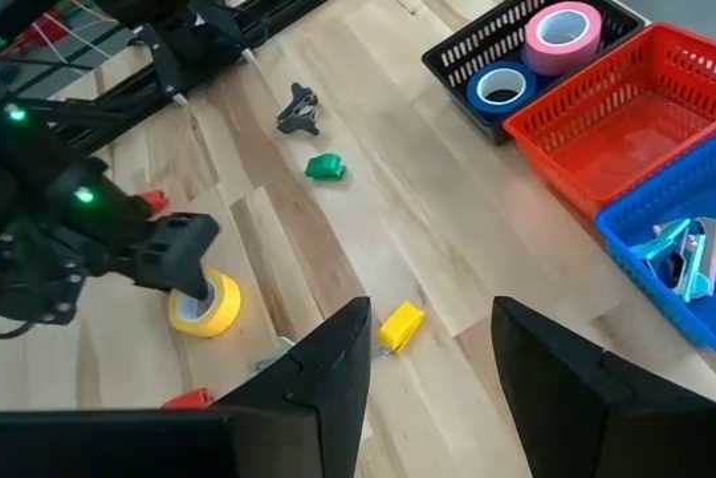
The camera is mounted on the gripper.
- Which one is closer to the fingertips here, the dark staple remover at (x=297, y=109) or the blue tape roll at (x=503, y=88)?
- the blue tape roll
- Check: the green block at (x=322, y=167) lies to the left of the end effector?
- yes
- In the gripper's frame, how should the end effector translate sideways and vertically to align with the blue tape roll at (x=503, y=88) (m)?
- right by 0.091 metres, then up by 0.046 metres
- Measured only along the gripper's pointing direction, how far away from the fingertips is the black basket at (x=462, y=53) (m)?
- approximately 0.355 metres
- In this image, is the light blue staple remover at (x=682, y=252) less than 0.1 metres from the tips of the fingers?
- no
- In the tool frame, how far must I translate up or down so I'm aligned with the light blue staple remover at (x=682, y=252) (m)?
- down by 0.053 metres
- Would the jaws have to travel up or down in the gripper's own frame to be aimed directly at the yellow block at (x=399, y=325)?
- down
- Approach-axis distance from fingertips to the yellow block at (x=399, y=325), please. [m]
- approximately 0.192 metres
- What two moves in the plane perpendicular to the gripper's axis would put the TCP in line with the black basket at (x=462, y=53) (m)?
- right by 0.051 metres, then up by 0.078 metres
